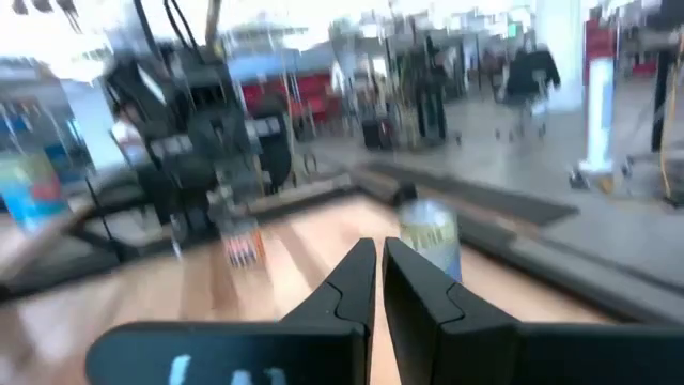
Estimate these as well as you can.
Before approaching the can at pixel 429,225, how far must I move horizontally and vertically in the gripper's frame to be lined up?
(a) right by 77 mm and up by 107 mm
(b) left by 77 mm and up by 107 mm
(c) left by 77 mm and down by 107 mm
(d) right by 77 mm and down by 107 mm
(d)
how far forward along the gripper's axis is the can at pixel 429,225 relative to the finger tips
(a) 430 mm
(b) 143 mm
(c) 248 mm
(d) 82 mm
(c)
